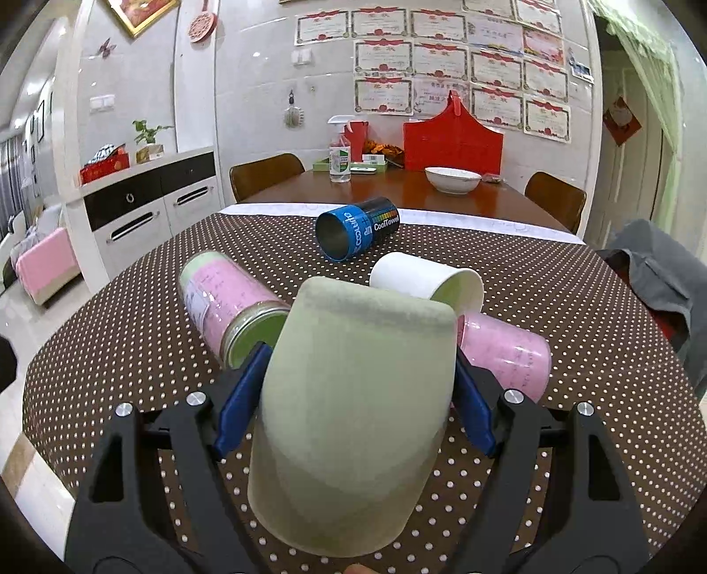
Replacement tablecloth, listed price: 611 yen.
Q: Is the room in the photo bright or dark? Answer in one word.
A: Bright
Q: Compute the depth of the green cup at 353,397 in camera coordinates.
A: Around 0.084 metres.
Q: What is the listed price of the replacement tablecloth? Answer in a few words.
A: 611 yen
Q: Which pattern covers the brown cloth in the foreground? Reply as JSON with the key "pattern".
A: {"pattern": "polka dots"}
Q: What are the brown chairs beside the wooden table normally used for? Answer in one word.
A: Sitting
